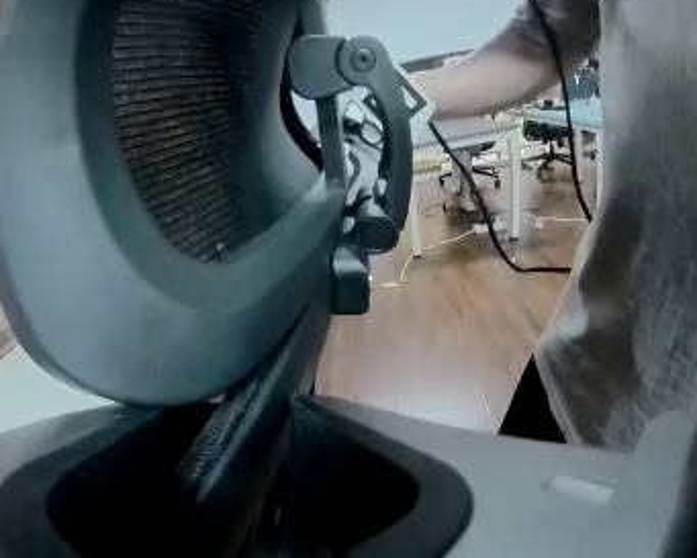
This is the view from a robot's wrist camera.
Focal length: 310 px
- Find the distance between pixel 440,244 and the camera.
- 226.3cm
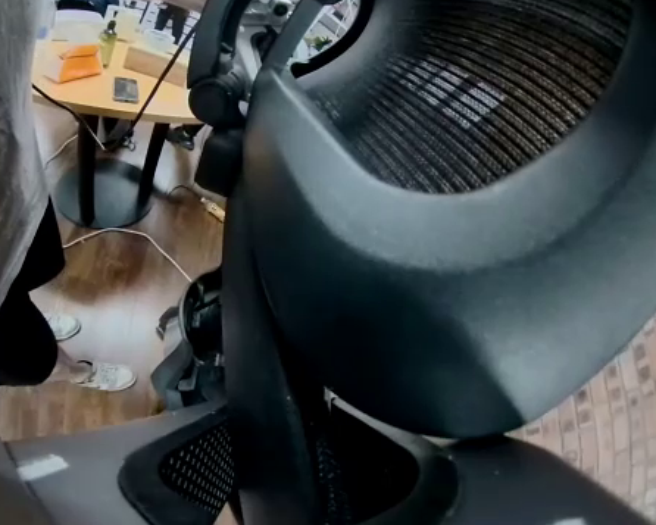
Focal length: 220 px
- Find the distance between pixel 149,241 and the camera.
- 92.2cm
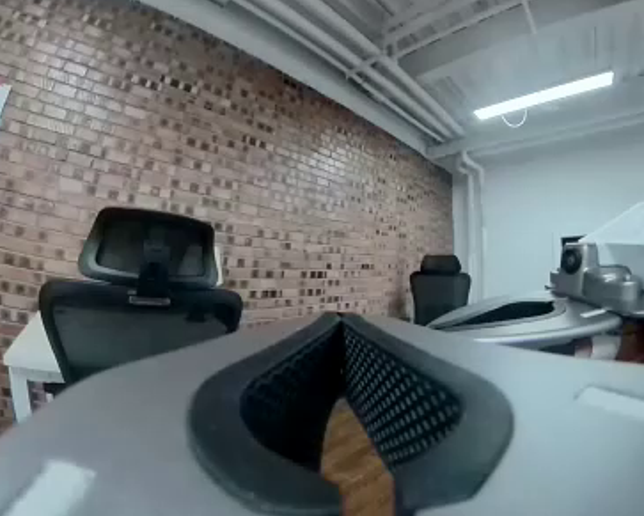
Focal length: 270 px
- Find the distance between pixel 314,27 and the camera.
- 121.6cm
